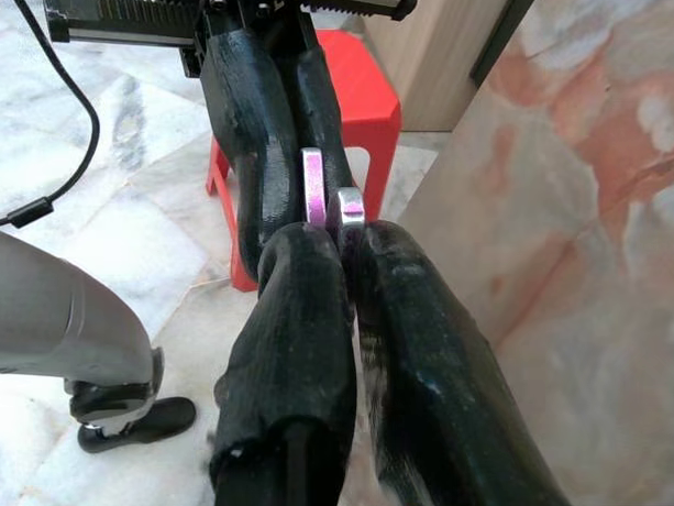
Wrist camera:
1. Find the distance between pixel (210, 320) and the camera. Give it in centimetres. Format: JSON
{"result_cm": 89.4}
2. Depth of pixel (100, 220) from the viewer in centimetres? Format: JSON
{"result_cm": 97.1}
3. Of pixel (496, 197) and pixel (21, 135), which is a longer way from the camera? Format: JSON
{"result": "pixel (21, 135)"}
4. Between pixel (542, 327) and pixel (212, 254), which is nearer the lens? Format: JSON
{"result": "pixel (542, 327)"}
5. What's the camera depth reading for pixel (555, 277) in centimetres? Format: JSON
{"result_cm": 20.5}
